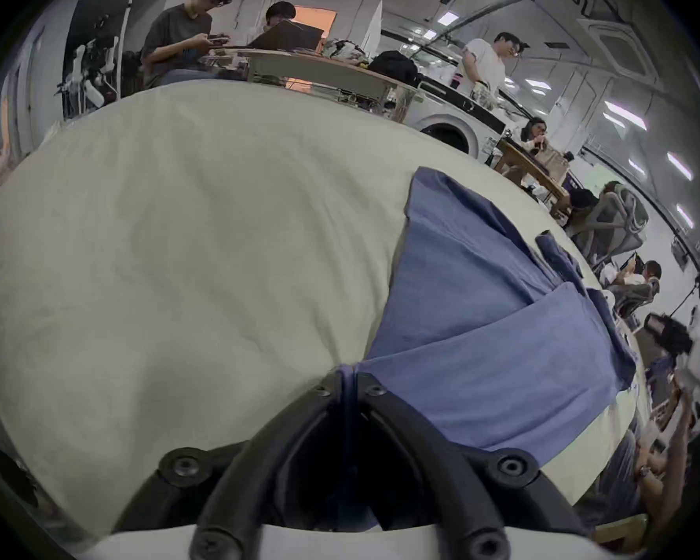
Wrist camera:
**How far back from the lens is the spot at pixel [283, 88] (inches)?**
Looks like 26.0 in.

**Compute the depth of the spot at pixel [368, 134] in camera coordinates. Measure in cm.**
Depth: 38.6 cm.

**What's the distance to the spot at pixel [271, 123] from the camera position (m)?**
I'd estimate 0.280 m.

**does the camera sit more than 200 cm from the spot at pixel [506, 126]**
no

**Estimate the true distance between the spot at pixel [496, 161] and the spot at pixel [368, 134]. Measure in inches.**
I'd say 51.1 in.

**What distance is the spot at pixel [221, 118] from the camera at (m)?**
The spot at pixel [221, 118] sits about 0.250 m away.

